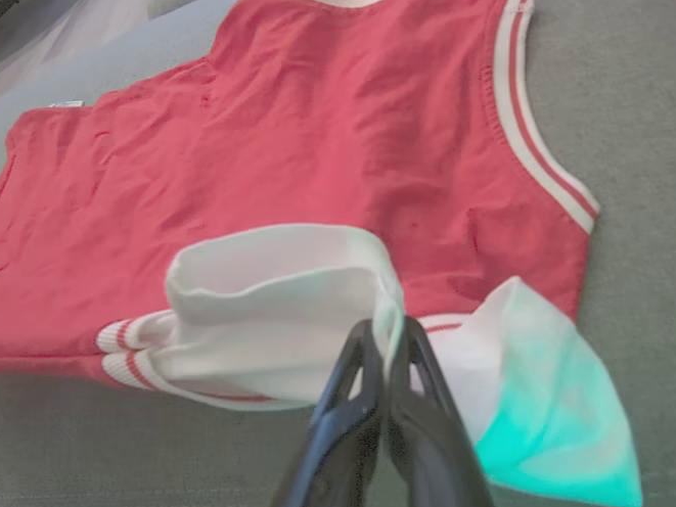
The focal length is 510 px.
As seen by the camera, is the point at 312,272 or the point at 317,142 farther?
the point at 317,142

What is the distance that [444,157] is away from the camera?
0.777 ft

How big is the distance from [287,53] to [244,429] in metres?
0.216

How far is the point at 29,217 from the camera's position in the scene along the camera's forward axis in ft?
1.230

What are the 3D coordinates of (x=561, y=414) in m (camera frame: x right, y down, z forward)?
(0.047, 0.034, 0.101)

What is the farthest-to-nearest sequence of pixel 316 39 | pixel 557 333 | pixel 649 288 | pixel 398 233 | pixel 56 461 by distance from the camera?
pixel 316 39
pixel 56 461
pixel 398 233
pixel 649 288
pixel 557 333

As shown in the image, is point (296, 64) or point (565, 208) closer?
point (565, 208)

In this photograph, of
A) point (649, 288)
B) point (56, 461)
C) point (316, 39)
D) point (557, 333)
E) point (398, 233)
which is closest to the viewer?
point (557, 333)

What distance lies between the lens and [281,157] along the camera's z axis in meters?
0.284

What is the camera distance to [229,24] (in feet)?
1.142

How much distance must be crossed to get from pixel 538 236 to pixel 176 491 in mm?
202

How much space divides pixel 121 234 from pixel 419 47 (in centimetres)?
20.4

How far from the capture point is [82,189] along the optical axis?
0.363m

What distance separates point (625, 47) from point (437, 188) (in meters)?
0.114

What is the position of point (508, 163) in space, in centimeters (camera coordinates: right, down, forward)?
(7.6, -4.0, 22.3)

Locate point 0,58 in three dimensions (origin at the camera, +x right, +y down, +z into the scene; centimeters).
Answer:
(-135.5, -78.2, 217.0)

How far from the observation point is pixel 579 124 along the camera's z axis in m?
0.222

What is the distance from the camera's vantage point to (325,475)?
0.217 feet

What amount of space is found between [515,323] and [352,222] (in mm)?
119

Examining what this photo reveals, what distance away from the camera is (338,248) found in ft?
0.378

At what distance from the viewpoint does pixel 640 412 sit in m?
0.164

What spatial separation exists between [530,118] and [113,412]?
258 mm

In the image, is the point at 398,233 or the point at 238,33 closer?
the point at 398,233
